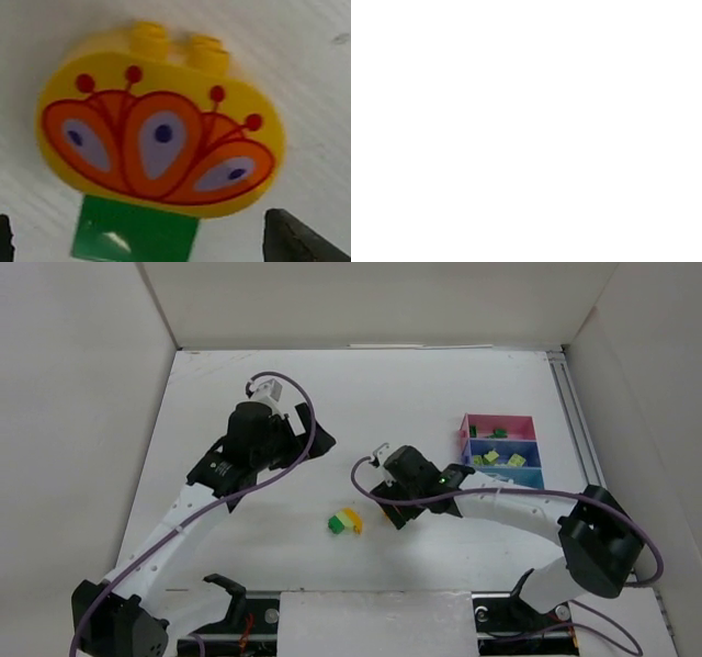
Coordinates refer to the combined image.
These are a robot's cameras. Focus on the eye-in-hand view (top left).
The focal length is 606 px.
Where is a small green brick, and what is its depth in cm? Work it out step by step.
Position in the image: (133, 232)
Endpoints: (77, 225), (191, 249)
Size in pixels = sqrt((191 - 77)^2 + (249 - 225)^2) = 116 px
Actual size ≈ 3.1 cm
Depth = focal length * actual size / size in pixels = 606 * 3.1 / 116 = 16.2 cm
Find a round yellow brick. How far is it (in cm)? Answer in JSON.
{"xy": [159, 133], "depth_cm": 14.9}
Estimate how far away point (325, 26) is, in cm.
17.3
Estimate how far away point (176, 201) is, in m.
0.15
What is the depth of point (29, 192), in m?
0.19
